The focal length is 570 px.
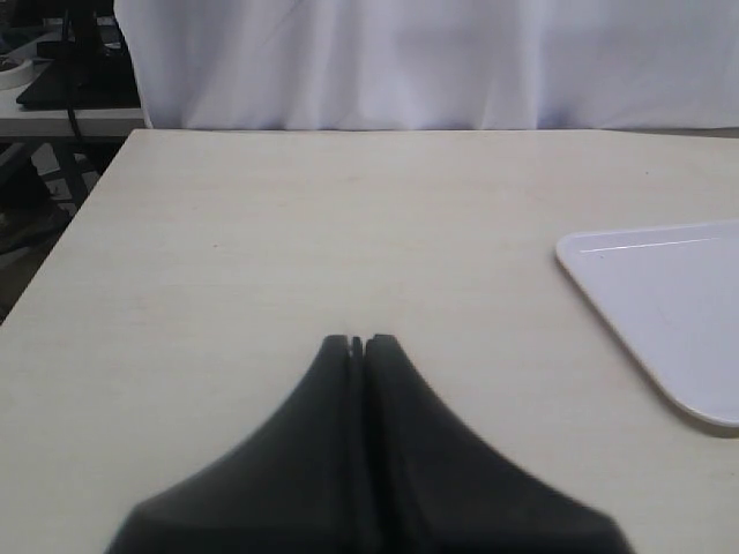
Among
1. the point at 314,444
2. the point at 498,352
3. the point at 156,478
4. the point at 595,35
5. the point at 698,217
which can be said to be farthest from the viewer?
the point at 595,35

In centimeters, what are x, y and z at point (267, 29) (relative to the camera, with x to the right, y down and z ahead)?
(-10.8, -23.9, 61.6)

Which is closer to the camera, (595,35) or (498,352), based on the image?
(498,352)

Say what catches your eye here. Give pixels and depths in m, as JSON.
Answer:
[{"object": "tray", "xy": [664, 313], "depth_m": 0.398}]

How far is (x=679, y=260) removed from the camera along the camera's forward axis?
0.45m

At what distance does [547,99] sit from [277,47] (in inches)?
12.46

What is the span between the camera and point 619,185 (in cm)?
56.9

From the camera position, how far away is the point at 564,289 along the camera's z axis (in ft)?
1.39

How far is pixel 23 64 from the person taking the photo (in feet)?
2.70

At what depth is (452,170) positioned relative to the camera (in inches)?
23.50

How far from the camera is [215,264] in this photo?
0.46 metres

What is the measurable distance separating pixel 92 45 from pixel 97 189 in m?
0.33

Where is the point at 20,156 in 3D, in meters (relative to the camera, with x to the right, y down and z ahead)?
(-0.501, -0.137, 0.829)

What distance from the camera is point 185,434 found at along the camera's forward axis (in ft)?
1.05

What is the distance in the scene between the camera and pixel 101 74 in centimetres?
77.4

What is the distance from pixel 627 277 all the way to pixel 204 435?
0.32 metres

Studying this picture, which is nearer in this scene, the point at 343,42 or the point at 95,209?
the point at 95,209
